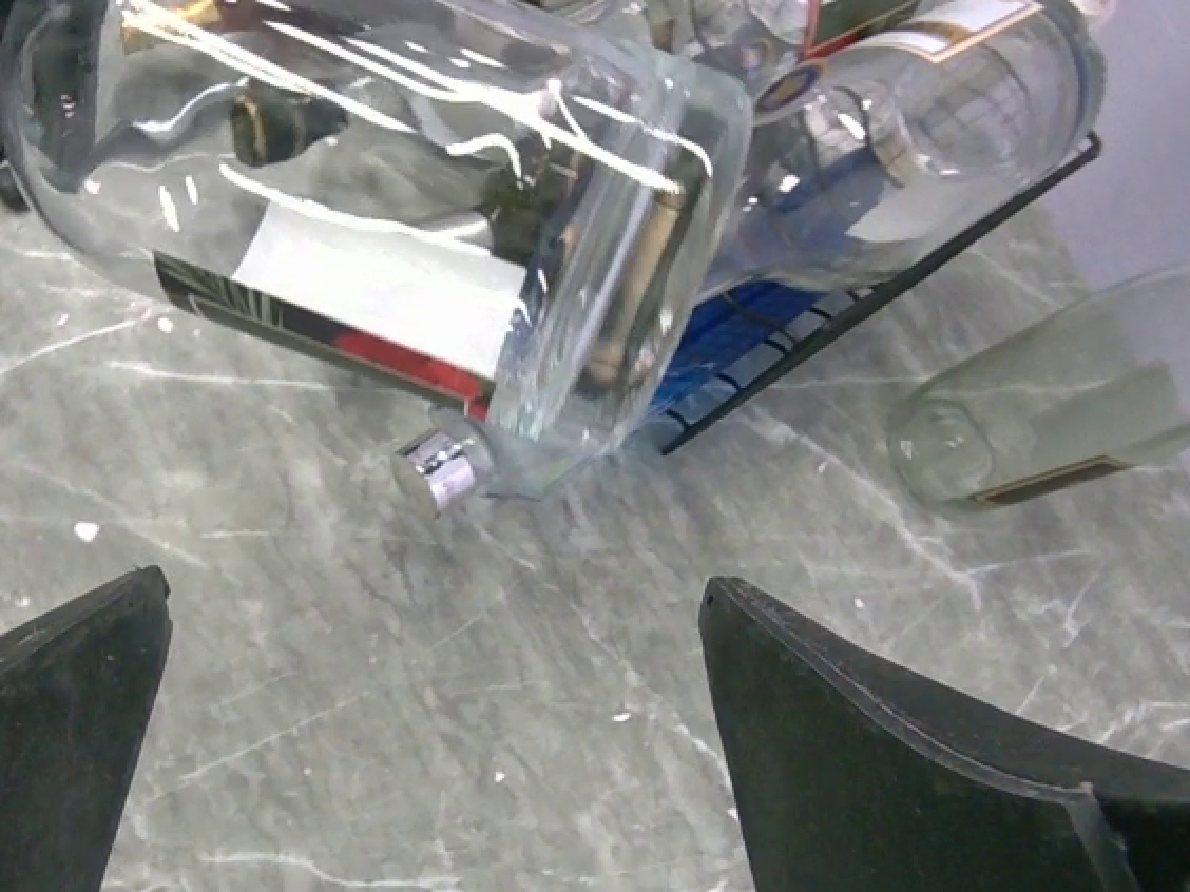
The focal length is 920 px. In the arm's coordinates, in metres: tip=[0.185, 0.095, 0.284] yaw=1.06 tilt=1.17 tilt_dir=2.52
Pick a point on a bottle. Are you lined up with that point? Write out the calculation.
Bottle: at (1172, 357)
Going straight down, the gripper lands at: (303, 698)
Offset right in the picture ≈ 0.340 m
Offset up in the picture ≈ 0.133 m
Picture right, in the arm's axes = (cos(yaw), sin(yaw)) = (cos(1.06), sin(1.06)) = (0.489, 0.872)
Picture up, in the arm's axes = (-sin(yaw), cos(yaw)) = (-0.872, 0.489)
Move = offset right × picture right + offset up × picture up = 0.340 × (0.489, 0.872) + 0.133 × (-0.872, 0.489) = (0.050, 0.362) m
Goal = tip + move = (0.185, 0.095) + (0.050, 0.362) = (0.235, 0.457) m
Distance to move = √(0.050² + 0.362²) = 0.365 m
Lined up (within 0.02 m)? 0.365 ≥ 0.02, so no
